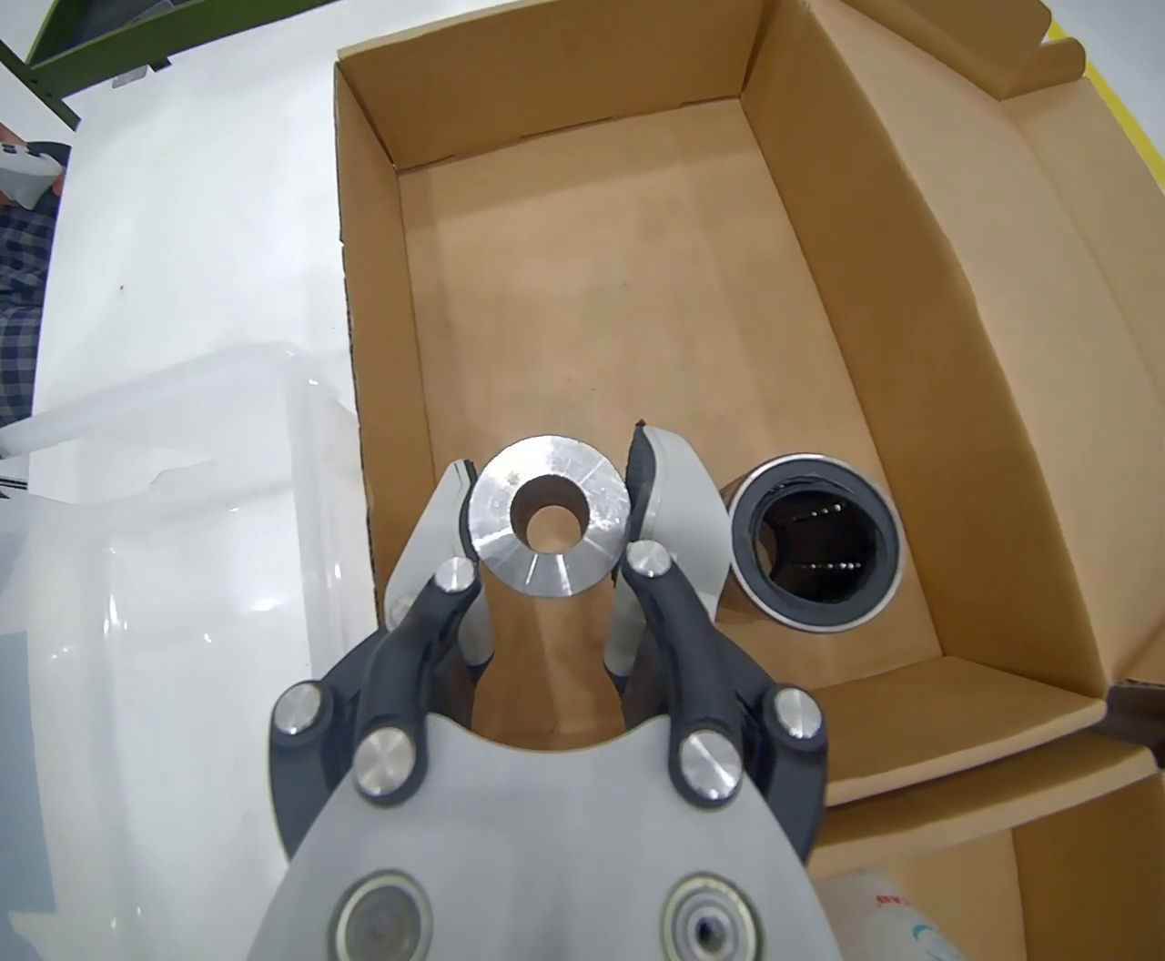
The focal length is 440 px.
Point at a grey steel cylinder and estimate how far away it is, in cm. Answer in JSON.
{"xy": [564, 571], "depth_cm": 10.0}
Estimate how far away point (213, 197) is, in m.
0.262
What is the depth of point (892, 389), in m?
0.176
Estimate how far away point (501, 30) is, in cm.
18.6
